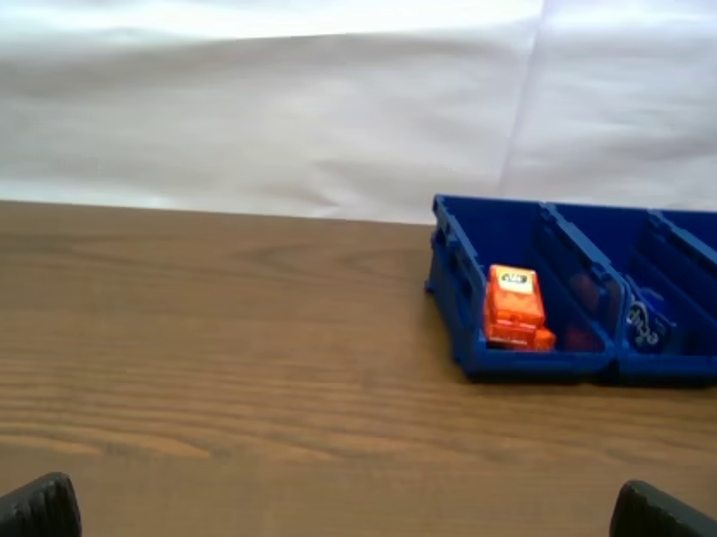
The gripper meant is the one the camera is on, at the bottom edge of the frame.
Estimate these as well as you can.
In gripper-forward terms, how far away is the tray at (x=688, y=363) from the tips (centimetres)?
Looks like 27 cm.
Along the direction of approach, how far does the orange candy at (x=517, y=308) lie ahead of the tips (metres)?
0.30 m.
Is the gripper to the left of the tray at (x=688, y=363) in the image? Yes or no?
yes
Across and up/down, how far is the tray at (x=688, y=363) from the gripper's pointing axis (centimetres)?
The alignment correction needed for the tray at (x=688, y=363) in the gripper frame is 23 cm to the right and 13 cm down.
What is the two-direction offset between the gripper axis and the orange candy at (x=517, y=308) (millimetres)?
Move 114 mm to the right and 106 mm down.
